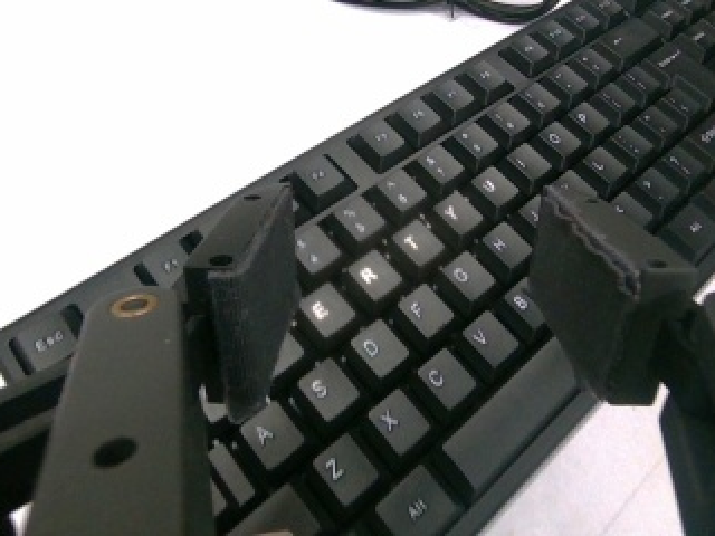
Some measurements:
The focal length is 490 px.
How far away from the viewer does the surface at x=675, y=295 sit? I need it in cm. 7.5 cm.
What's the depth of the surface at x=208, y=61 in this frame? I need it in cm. 22.2 cm.
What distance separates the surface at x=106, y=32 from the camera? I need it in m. 0.227 m.
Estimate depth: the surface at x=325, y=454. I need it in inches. 5.1 in.
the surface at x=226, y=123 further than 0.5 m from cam No.
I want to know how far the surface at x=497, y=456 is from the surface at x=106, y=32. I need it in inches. 9.5 in.
